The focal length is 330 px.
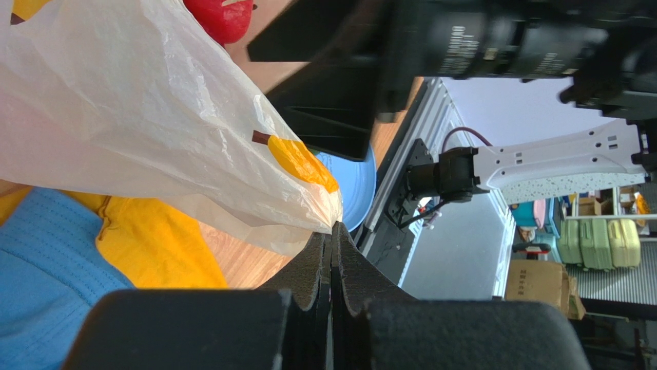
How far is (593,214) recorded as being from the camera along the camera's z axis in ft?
11.426

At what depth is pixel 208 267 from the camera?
0.344 metres

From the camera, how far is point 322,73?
0.159m

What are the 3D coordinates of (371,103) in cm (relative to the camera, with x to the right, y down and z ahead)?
(2.0, -4.4, 17.1)

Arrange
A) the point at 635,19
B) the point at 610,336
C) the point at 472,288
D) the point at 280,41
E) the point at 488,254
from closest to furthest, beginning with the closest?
the point at 635,19 → the point at 280,41 → the point at 472,288 → the point at 488,254 → the point at 610,336

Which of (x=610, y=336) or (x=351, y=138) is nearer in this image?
(x=351, y=138)

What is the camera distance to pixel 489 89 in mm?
777

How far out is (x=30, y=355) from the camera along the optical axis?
9.06 inches

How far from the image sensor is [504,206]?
3.341ft

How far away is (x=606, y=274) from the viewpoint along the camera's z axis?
3316 millimetres

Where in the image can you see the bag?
[155, 116]

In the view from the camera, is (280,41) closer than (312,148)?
No

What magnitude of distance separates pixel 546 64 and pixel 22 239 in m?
0.362

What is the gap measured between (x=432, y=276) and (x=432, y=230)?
9.2cm

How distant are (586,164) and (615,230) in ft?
12.222

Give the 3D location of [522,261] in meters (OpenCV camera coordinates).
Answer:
(1.772, 0.682, 3.099)

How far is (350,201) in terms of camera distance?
1.686ft

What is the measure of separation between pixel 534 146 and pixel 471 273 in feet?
1.432
